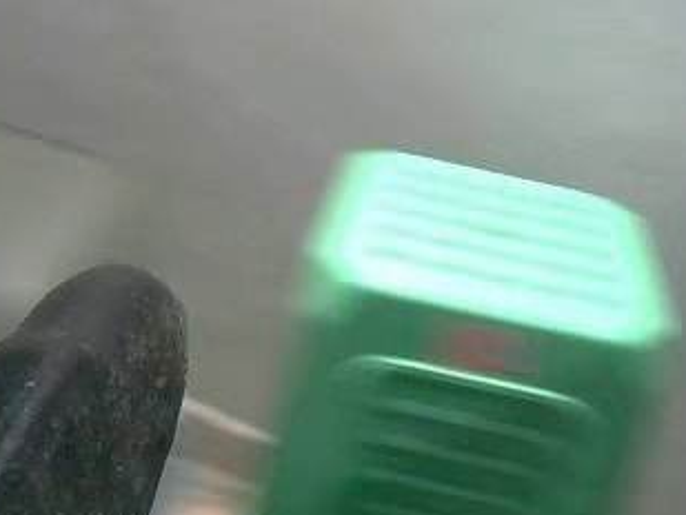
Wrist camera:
What is the direct line distance between pixel <556, 338> and pixel <78, 165> in inches? 17.0 inches
How far is pixel <556, 338> from where the picture was taken in inches? 24.6 inches
I want to know how far pixel <387, 411> is from the camera. Give it in inches. 26.5 inches
Nearer to camera: pixel <520, 351>, or pixel <74, 354>? Pixel <74, 354>
How far away does pixel <502, 314> sit from the point where this was shot in inches? 24.6 inches
ok so pixel <78, 165> and pixel <323, 225>, which one is further away from the camera in this shot Pixel <323, 225>
